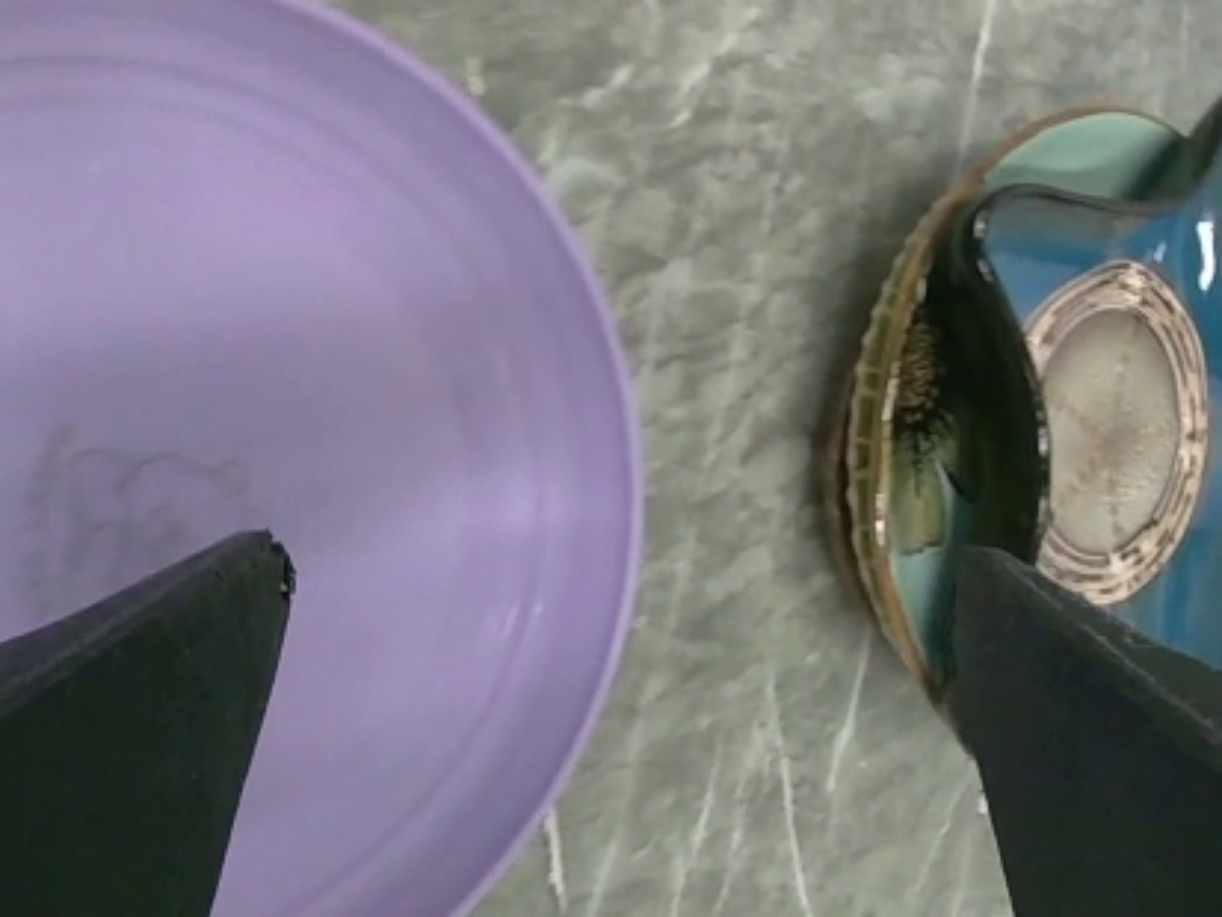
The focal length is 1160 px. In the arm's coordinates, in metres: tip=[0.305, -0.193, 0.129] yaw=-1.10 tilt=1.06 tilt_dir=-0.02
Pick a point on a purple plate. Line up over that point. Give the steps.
Purple plate: at (125, 261)
Going straight down, the gripper lands at: (284, 512)
Gap right in the image ≈ -0.031 m
Gap up in the image ≈ 0.049 m
Image right, in the arm's axes = (cos(yaw), sin(yaw)) = (cos(-1.10), sin(-1.10)) = (0.454, -0.891)
Image up, in the arm's axes = (-sin(yaw), cos(yaw)) = (0.891, 0.454)
Move = gap right × image right + gap up × image up = -0.031 × (0.454, -0.891) + 0.049 × (0.891, 0.454) = (0.030, 0.050) m
New position = tip + move = (0.305, -0.193) + (0.030, 0.050) = (0.335, -0.143) m
Distance to move = √(0.030² + 0.050²) = 0.058 m
Already lined up (within 0.02 m)? 0.058 ≥ 0.02, so no
